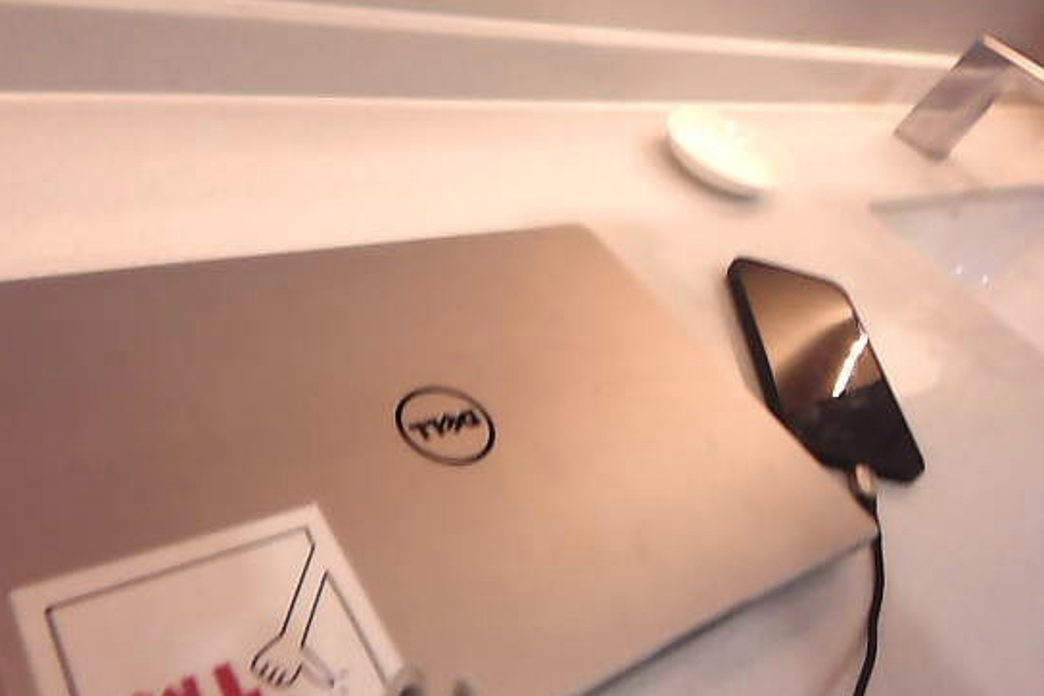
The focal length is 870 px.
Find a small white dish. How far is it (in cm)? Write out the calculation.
Position in the image: (728, 150)
Opposite edges: (664, 124), (774, 179)
Span in the image = √((774 - 664)² + (179 - 124)²) = 123 px
Actual span ≈ 9.5 cm
Distance = focal length · actual span / span in the image = 870 · 9.5 / 123 = 67.2 cm
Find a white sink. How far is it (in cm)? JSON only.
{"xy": [1021, 252], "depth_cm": 74.5}
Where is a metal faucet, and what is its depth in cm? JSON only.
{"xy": [993, 92], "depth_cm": 79.2}
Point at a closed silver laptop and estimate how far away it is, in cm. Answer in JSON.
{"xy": [369, 463], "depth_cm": 31.4}
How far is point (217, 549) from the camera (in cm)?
26.9
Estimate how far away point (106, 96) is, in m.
0.461
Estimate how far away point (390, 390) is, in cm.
34.5
